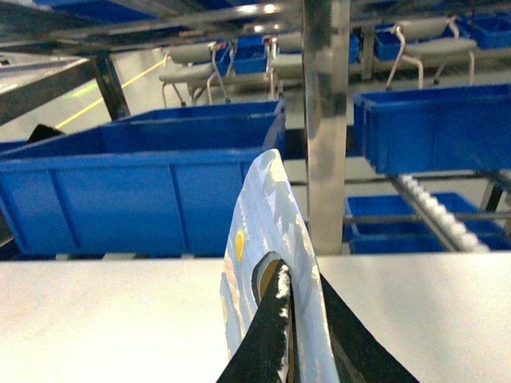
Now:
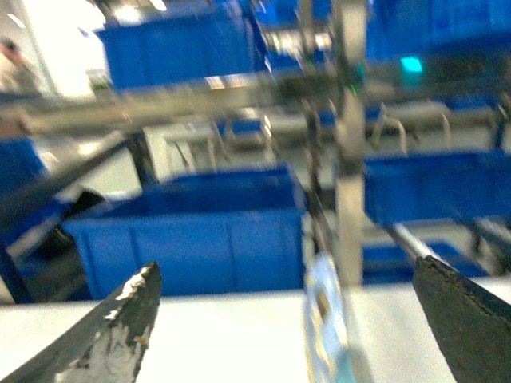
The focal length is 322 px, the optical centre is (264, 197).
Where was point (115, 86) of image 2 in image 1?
out of view
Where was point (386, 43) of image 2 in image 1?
out of view
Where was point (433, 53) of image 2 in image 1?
out of view
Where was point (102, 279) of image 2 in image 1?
[27, 229]
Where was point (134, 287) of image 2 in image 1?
on the gripper
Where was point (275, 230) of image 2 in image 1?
[234, 172]
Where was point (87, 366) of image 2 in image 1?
on the gripper
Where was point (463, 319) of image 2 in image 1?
on the gripper
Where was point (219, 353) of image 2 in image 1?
[139, 333]
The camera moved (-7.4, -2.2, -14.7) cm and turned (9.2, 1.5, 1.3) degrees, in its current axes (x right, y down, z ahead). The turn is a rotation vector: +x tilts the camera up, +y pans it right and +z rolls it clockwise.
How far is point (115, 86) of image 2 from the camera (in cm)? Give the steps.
Same point in image 1: out of view, so can't triangulate
Depth ≈ 72.3 cm
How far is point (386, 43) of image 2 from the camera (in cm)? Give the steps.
Same point in image 1: out of view, so can't triangulate
Depth ≈ 58.2 cm
